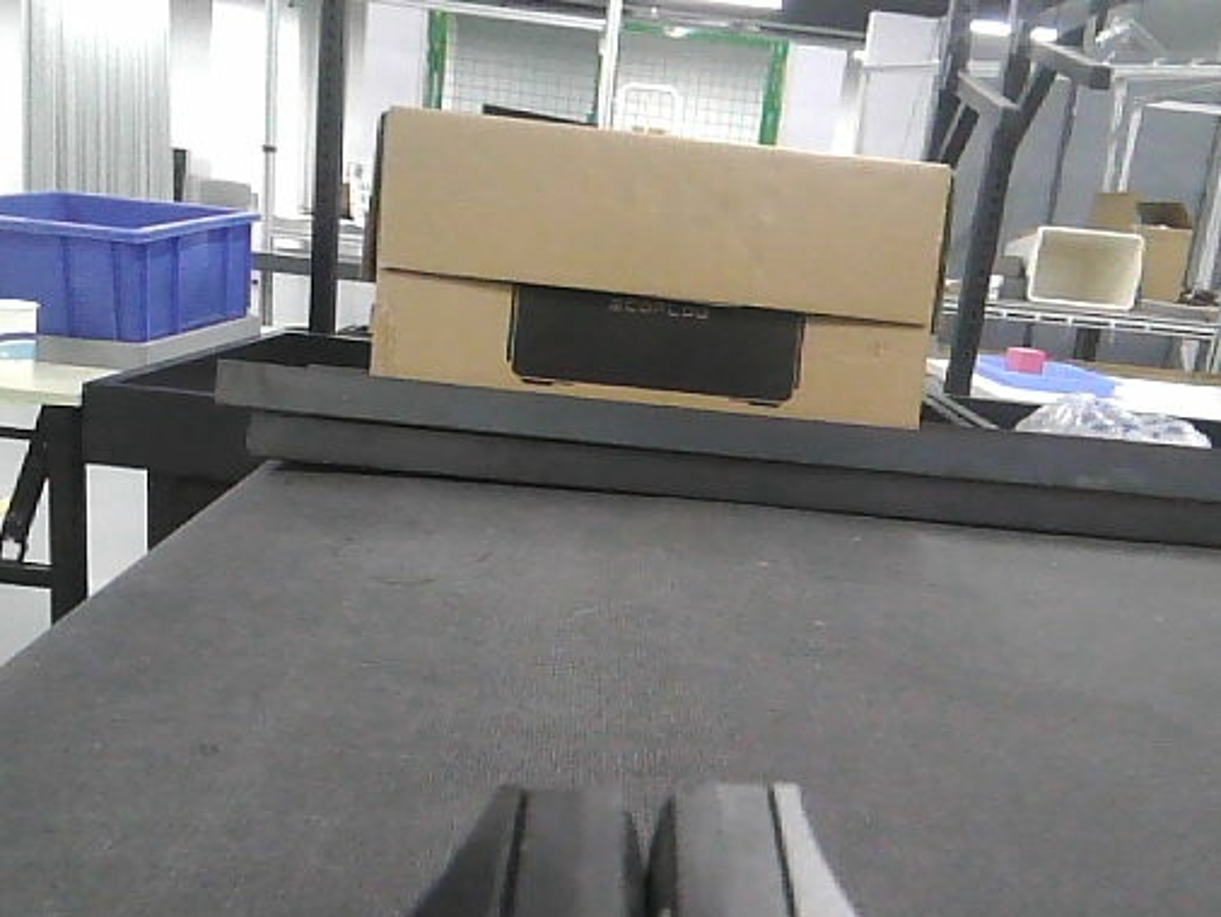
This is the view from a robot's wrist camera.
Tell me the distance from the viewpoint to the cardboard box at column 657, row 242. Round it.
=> 93 centimeters
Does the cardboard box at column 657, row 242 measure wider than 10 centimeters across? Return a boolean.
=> true
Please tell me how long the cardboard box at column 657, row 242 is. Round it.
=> 45 centimeters
